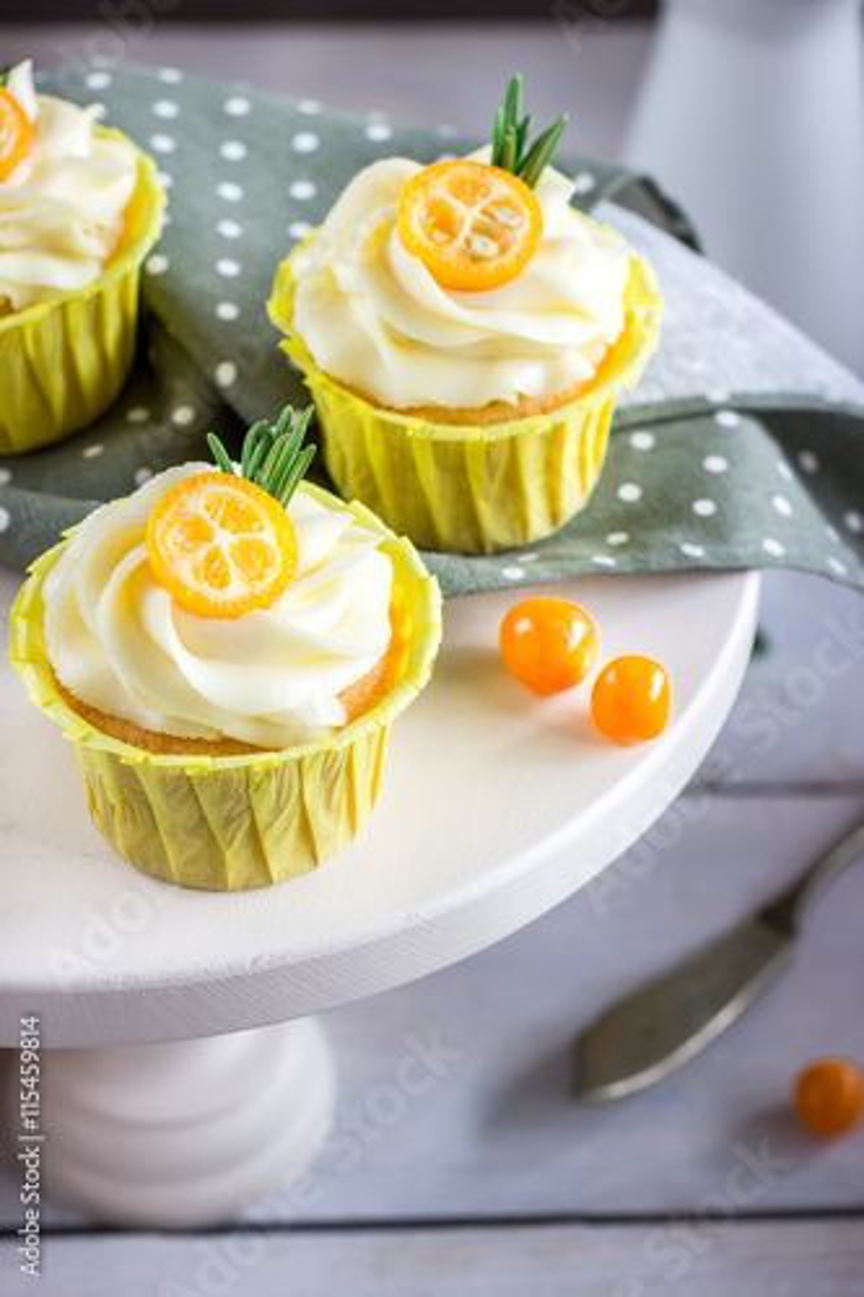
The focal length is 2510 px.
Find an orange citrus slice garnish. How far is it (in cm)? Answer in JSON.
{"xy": [221, 546], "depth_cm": 41.0}
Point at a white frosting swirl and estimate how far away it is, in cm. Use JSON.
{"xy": [216, 652], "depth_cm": 41.6}
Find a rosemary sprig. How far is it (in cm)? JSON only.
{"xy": [520, 138], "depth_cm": 47.4}
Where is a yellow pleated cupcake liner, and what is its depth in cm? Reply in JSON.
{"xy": [476, 457], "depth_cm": 47.2}
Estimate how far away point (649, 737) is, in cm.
44.8
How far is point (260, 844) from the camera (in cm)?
42.2
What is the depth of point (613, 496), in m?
0.50
